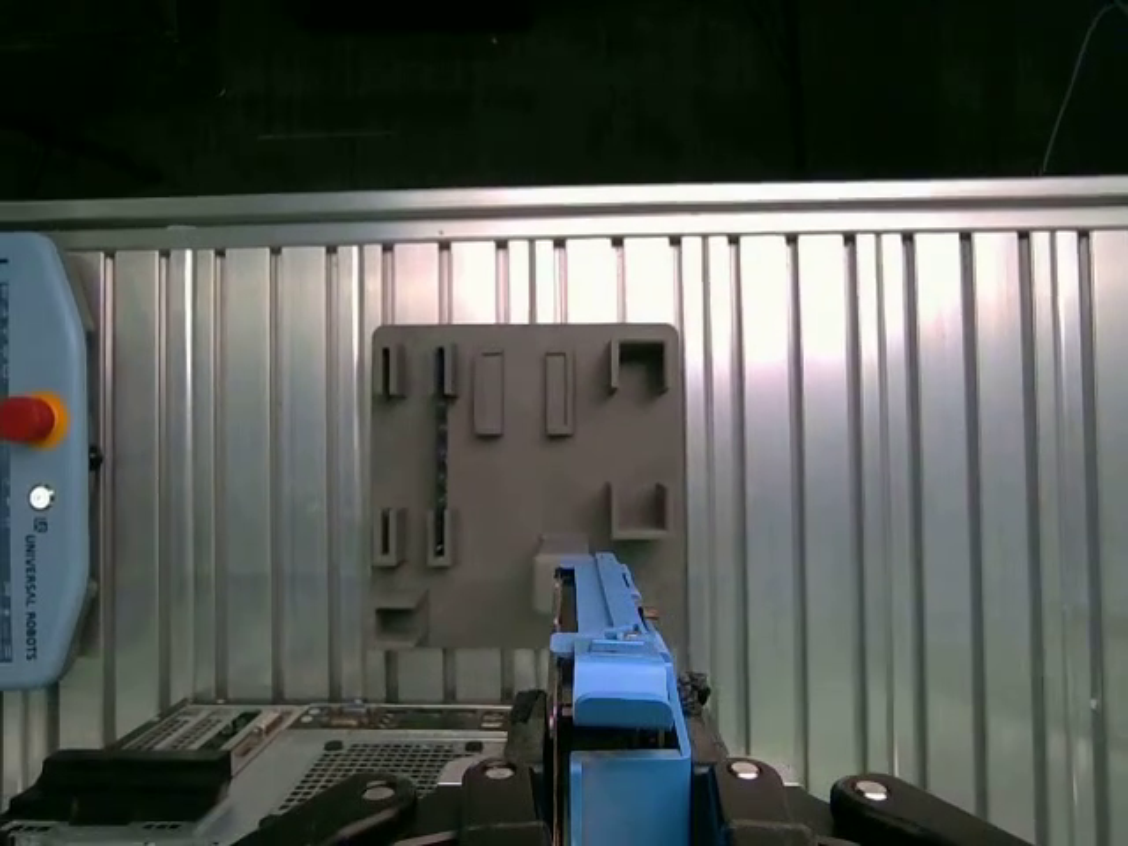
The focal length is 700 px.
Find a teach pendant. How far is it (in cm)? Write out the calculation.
Position in the image: (37, 513)
Endpoints: (44, 237), (44, 686)
Span in pixels = 686 - 237 = 449 px
Real span ≈ 28.8 cm
Depth = focal length * real span / span in pixels = 700 * 28.8 / 449 = 44.9 cm
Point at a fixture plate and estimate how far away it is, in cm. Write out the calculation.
Position in the image: (524, 485)
Endpoints: (522, 325), (524, 650)
Span in pixels = sqrt((524 - 522)^2 + (650 - 325)^2) = 325 px
Real span ≈ 21.7 cm
Depth = focal length * real span / span in pixels = 700 * 21.7 / 325 = 46.7 cm
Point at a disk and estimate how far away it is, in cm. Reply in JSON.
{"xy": [610, 663], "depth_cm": 13.4}
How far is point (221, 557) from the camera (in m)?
0.477
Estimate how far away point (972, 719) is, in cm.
46.6
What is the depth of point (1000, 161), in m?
1.302
